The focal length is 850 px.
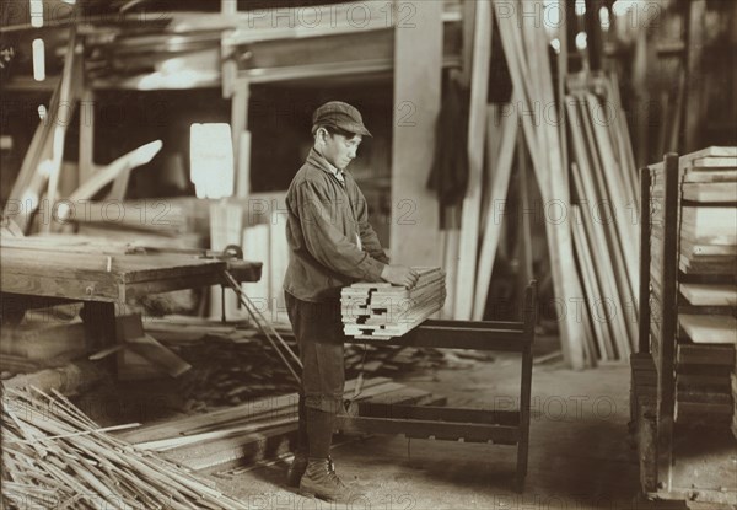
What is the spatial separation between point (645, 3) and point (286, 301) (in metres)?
5.87

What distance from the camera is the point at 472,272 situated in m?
7.36

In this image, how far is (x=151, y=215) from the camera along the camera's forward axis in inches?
349

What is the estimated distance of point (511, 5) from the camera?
7168 millimetres

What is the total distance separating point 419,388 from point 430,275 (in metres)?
1.99

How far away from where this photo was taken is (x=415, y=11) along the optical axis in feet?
24.7

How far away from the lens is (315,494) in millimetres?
4168

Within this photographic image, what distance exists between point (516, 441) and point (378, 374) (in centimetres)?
252

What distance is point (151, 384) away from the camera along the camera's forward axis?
6309mm

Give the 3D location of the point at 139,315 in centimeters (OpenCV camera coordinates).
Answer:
(-170, 45, 636)

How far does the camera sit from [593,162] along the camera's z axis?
721 cm

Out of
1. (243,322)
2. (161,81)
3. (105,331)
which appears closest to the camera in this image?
(105,331)

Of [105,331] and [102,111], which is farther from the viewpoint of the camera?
[102,111]

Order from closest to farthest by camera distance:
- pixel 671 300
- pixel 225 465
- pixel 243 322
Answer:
pixel 671 300, pixel 225 465, pixel 243 322

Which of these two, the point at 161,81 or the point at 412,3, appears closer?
the point at 412,3

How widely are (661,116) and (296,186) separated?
5.46m

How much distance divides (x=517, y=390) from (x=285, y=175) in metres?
4.91

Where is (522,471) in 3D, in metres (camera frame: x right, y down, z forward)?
(0.76, 1.07, 4.22)

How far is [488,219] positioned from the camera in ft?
24.3

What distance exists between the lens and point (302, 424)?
4441 mm

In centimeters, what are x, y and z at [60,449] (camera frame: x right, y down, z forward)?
(-140, 88, 388)

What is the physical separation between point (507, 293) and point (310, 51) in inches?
121

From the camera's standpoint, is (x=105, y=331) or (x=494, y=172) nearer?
(x=105, y=331)
